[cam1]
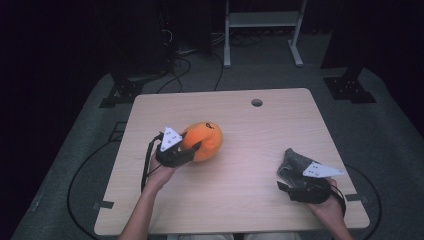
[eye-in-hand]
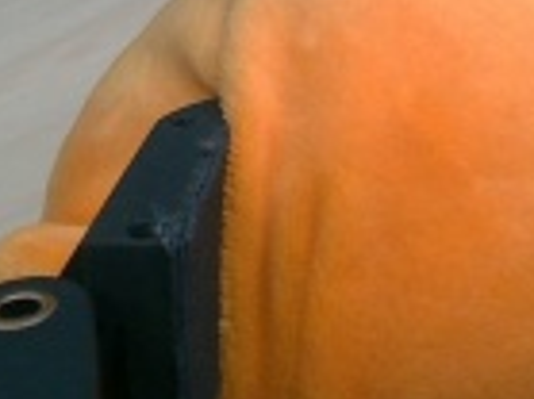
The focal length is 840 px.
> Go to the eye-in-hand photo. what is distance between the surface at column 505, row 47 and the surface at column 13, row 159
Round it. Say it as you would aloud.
Twenty-seven centimetres.
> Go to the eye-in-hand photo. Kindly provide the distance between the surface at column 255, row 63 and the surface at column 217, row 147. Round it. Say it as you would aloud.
One centimetre.
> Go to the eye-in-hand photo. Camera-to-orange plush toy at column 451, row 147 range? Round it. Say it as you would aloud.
Nine centimetres.
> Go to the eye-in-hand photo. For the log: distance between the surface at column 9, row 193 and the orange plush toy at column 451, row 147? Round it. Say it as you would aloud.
Twenty-five centimetres.
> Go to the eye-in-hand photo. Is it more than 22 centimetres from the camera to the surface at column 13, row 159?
Yes.
